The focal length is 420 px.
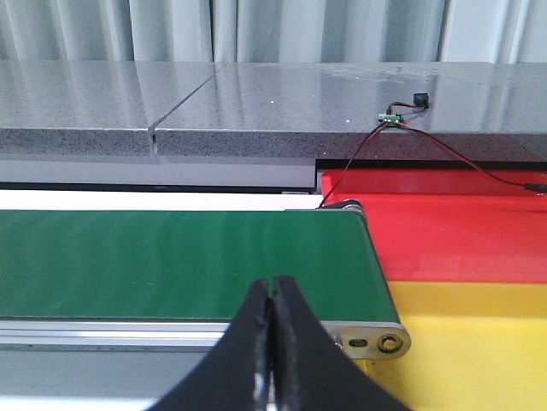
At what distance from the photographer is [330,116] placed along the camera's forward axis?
0.620 m

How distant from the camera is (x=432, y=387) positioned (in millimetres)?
303

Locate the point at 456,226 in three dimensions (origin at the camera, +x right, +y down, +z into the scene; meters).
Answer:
(0.222, 0.037, 0.506)

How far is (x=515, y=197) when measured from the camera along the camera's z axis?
0.565 meters

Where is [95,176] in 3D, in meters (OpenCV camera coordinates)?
(-0.253, -0.027, 0.611)

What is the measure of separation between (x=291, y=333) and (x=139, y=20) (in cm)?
111.6

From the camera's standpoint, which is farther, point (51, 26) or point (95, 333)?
point (51, 26)

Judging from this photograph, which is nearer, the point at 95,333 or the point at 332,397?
the point at 332,397

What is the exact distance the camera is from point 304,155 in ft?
1.854

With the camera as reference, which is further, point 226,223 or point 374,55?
point 374,55

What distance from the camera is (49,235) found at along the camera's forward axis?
0.370 m

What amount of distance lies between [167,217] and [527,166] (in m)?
0.468

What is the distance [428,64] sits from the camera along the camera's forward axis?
3.331 feet

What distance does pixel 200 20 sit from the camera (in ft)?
3.402

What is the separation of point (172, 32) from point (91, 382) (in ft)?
3.055

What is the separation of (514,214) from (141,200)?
1.605 feet

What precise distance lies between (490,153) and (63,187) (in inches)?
23.33

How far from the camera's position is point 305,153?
56.4 cm

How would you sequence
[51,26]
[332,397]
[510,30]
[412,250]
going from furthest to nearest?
[51,26] → [510,30] → [412,250] → [332,397]

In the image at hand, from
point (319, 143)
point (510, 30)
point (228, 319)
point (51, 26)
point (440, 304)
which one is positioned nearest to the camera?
point (228, 319)

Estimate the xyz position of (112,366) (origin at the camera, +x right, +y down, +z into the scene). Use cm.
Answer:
(-11.3, 12.2, 30.3)

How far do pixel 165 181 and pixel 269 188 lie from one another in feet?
0.496

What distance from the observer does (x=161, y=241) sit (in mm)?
359
